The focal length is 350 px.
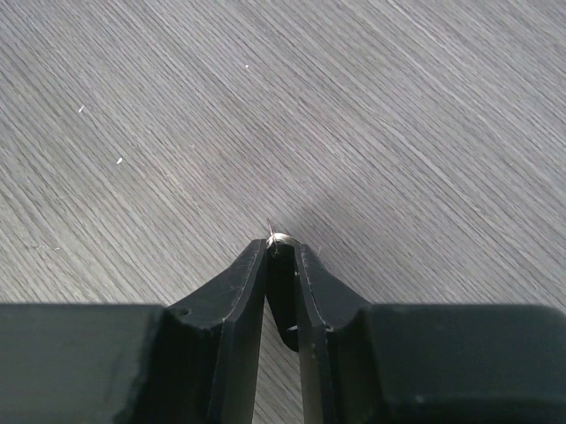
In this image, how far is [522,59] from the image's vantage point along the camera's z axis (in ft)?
0.569

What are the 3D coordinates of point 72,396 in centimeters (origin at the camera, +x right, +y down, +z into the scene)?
(-1.8, 1.6, 2.9)

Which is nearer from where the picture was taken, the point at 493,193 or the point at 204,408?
the point at 204,408

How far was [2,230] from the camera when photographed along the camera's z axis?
0.160 meters

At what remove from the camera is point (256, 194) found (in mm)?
162

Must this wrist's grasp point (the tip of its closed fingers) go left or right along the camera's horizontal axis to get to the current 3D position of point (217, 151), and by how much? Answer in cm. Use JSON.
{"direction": "left", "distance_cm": 2.9}

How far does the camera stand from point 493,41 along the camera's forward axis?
175 mm

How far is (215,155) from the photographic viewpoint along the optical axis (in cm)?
16.6

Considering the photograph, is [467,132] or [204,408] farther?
[467,132]

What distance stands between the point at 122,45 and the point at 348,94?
11.8 cm

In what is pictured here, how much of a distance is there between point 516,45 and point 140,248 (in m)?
0.211

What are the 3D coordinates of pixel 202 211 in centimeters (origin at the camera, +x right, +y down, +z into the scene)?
(-3.8, 0.0, 16.1)

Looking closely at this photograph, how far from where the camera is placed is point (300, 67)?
0.569 feet

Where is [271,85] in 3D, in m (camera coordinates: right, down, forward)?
(-0.007, -0.063, 0.172)

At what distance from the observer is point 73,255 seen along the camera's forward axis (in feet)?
0.518

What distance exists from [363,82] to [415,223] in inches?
2.90

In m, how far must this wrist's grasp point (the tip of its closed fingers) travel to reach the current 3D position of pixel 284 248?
0.003

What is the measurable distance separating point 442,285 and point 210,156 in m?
0.122

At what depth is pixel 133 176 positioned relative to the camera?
16.4 cm

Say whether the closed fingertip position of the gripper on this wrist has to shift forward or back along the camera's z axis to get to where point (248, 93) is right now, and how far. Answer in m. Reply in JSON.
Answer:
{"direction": "forward", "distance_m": 0.022}

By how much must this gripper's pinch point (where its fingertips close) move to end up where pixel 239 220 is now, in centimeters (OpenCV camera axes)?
(-1.8, -1.4, 1.1)

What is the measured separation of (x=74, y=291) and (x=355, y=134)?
14.9cm

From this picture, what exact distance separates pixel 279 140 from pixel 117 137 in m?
0.079

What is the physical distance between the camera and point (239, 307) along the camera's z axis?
80 millimetres
